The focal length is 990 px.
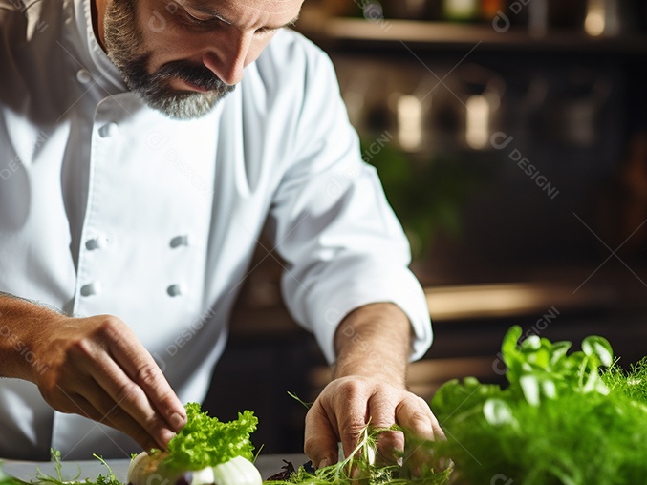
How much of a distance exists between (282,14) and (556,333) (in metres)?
1.89

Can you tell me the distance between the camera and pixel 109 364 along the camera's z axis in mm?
1040

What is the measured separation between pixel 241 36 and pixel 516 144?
7.41 ft

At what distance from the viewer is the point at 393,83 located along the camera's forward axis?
3319 millimetres

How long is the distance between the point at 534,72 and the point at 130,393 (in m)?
2.74

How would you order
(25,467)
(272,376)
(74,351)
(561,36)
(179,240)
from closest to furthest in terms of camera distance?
(74,351)
(25,467)
(179,240)
(272,376)
(561,36)

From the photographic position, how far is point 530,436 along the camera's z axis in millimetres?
917

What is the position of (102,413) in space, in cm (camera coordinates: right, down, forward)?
(-24, 19, 108)

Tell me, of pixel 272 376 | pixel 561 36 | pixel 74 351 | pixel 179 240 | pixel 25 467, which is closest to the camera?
pixel 74 351

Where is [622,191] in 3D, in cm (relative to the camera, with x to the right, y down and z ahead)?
(107, -18, 359)

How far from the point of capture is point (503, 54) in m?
3.41

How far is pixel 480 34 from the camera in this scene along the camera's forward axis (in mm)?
3055

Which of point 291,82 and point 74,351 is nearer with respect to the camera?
point 74,351

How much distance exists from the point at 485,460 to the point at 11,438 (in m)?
0.90

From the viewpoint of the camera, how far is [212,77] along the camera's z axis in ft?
4.45

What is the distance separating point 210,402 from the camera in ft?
8.06

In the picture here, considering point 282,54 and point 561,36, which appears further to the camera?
point 561,36

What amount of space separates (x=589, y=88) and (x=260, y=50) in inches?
96.7

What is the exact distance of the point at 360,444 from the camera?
1.13m

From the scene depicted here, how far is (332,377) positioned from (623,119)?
2542 mm

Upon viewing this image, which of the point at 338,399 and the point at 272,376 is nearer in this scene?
the point at 338,399

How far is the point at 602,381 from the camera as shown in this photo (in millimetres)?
1094

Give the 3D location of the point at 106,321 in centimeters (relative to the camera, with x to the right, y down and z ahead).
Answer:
(-24, 9, 106)
